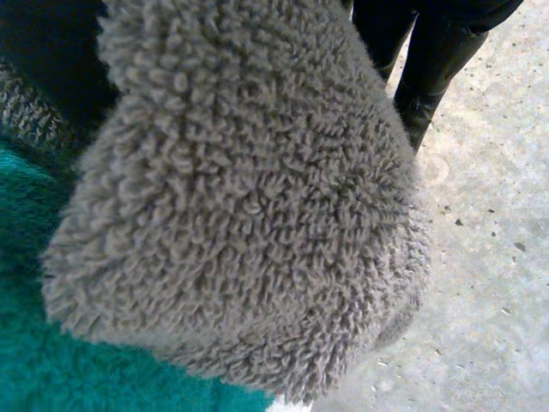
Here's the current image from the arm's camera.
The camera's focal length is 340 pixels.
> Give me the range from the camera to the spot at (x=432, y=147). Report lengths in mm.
445 mm.
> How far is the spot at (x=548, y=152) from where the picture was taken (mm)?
406 mm.
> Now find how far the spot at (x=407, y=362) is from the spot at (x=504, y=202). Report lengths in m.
0.242 m.
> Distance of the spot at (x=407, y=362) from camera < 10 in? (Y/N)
N.
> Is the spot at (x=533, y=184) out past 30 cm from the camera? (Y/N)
Y.
